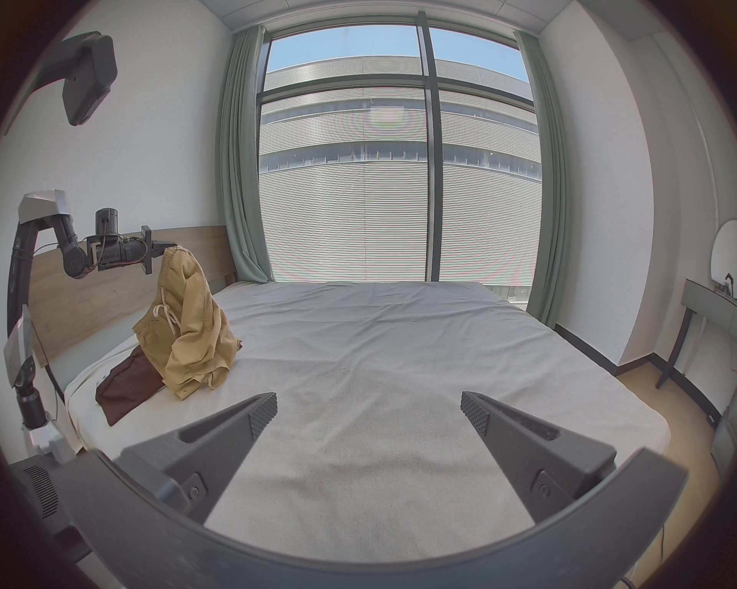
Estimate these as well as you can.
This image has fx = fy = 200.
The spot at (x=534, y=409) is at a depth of 0.329 m.
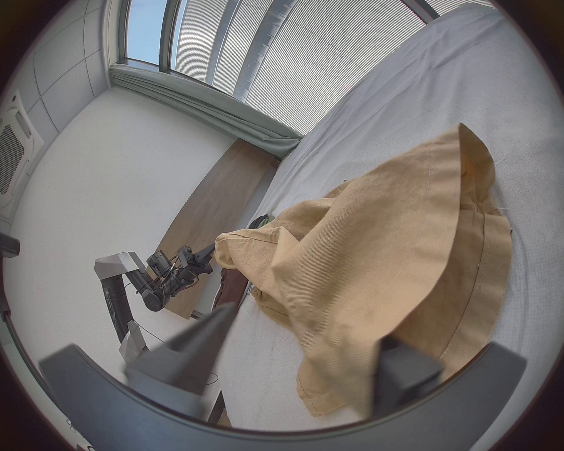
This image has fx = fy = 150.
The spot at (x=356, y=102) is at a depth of 0.461 m.
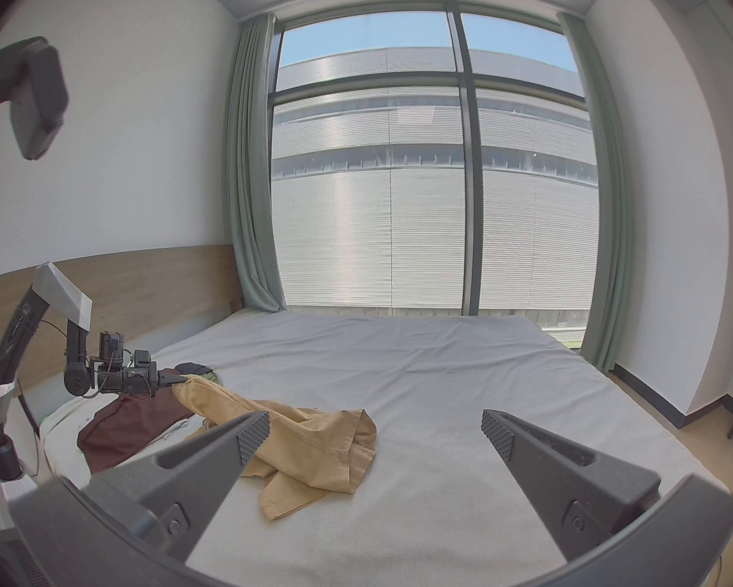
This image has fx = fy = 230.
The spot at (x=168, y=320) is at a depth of 0.977 m.
